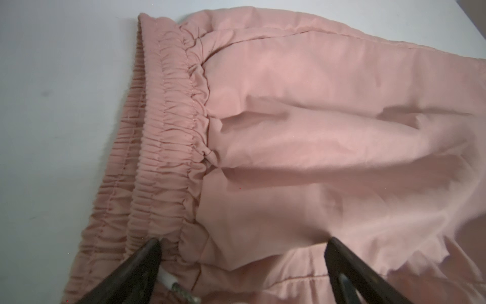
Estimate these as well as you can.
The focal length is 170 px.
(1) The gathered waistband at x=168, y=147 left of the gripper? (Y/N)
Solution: Y
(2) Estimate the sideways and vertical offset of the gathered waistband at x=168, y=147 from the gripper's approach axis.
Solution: 46 millimetres left, 39 millimetres up.
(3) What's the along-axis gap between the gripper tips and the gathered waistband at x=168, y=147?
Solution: 37 millimetres forward.
